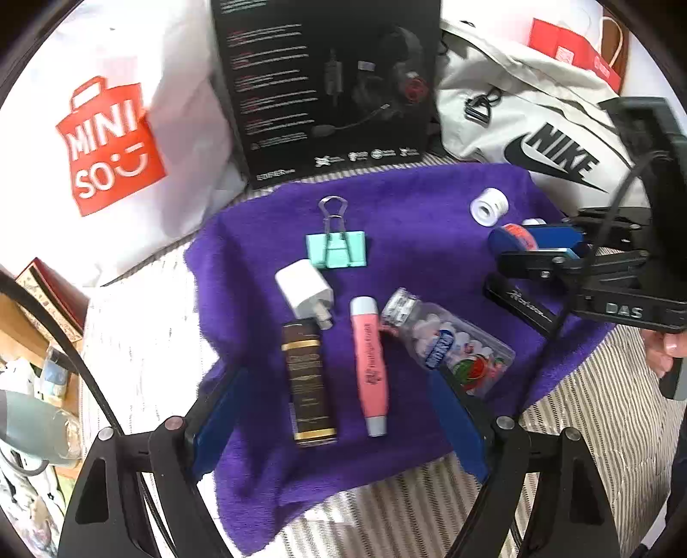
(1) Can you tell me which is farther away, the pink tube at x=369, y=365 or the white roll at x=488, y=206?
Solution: white roll
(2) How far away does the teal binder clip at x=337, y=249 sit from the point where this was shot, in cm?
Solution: 19.4
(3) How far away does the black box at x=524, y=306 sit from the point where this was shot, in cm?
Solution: 16.7
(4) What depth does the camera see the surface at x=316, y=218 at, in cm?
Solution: 21.6
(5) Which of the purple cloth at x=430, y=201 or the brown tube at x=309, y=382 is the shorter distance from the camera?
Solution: brown tube
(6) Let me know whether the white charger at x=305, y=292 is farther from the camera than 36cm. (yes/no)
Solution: no
